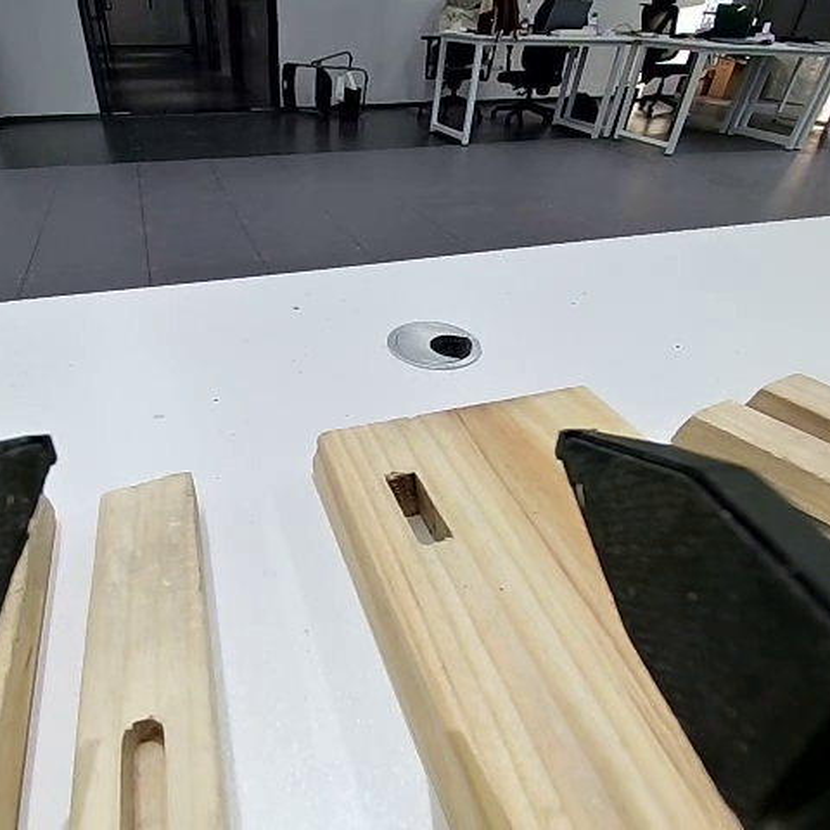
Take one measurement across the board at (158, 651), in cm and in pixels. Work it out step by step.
True size ≈ 3.9 cm
Endpoints: (85, 651), (211, 651)
Size in the image = 211 − 85 = 126 px
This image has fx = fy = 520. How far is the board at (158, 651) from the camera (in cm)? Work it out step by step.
Depth = focal length × true size / size in the image = 520 × 3.9 / 126 = 16.1 cm
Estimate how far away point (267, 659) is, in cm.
18.3
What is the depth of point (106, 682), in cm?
15.8
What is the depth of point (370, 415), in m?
0.31
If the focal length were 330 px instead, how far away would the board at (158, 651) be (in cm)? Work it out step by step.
Depth = focal length × true size / size in the image = 330 × 3.9 / 126 = 10.2 cm
